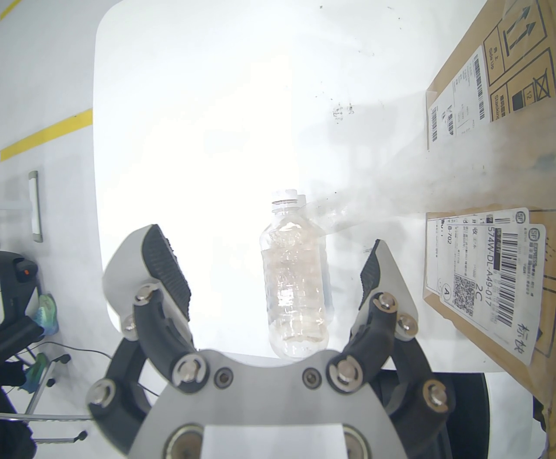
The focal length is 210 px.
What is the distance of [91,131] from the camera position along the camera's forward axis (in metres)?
1.118

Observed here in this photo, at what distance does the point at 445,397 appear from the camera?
6.1 cm

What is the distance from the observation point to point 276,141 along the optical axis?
0.862 feet

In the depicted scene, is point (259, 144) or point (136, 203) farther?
point (136, 203)

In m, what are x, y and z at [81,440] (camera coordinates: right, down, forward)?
(-1.396, 1.536, 1.299)

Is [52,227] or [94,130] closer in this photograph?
[94,130]

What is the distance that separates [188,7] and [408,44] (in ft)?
1.018

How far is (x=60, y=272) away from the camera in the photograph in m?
1.245

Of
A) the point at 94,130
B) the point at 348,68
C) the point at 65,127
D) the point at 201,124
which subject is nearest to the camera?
the point at 348,68

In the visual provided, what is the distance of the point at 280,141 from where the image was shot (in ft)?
0.857

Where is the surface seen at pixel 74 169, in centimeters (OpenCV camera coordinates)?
(-116.7, -37.0, 116.6)

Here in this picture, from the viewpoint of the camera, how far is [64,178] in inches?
46.97

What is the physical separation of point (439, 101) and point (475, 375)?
2.207ft

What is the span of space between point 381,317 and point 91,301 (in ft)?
5.284

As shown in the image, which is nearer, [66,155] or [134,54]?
[134,54]

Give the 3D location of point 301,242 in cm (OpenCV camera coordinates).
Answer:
(3.4, 1.2, 23.1)

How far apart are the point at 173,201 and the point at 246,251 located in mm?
135

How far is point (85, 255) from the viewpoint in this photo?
46.21 inches

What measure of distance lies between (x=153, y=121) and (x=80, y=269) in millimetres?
1371

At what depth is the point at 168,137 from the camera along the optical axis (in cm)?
30.1

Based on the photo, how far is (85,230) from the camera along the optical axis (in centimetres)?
116.4

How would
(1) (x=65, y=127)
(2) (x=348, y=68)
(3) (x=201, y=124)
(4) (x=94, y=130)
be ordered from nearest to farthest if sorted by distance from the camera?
(2) (x=348, y=68) → (3) (x=201, y=124) → (4) (x=94, y=130) → (1) (x=65, y=127)
